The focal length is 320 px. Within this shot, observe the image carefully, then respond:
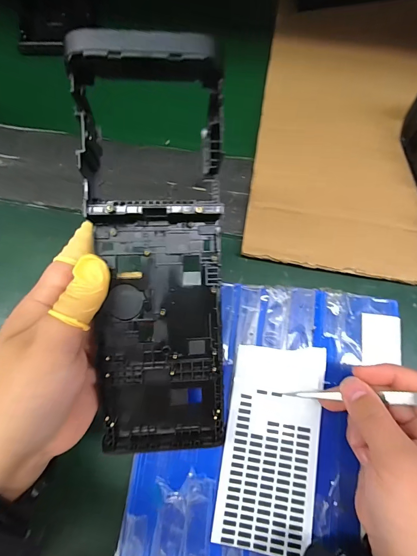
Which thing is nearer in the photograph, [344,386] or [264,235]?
[344,386]

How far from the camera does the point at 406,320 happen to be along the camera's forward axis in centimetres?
26.0

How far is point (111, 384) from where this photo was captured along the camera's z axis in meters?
0.19

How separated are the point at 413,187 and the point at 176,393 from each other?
0.28 metres

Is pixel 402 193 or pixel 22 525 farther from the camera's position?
pixel 402 193

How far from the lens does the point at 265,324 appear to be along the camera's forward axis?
248 millimetres

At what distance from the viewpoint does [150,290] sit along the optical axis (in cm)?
19.4

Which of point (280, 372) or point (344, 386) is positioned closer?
point (344, 386)

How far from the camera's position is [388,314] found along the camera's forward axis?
0.26 m

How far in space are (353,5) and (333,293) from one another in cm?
38.3

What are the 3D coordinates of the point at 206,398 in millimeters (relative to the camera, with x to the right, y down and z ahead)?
(-1, 76, 196)

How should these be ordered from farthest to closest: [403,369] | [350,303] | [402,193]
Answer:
[402,193] > [350,303] > [403,369]

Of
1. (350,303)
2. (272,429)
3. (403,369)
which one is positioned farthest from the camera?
(350,303)

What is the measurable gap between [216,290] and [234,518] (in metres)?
0.16

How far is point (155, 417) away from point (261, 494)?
9.4 centimetres

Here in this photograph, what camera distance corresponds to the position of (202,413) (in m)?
0.20

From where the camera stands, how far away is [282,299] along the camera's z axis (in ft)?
0.83

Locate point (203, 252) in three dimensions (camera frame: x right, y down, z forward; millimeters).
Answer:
(-3, -15, 196)

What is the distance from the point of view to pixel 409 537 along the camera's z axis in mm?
154

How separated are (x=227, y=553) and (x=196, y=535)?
2.3 cm

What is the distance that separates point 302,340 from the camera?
0.24m

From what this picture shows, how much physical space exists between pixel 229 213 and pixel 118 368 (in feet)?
0.54

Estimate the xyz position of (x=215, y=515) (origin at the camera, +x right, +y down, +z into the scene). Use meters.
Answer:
(0.005, 0.162, 0.209)
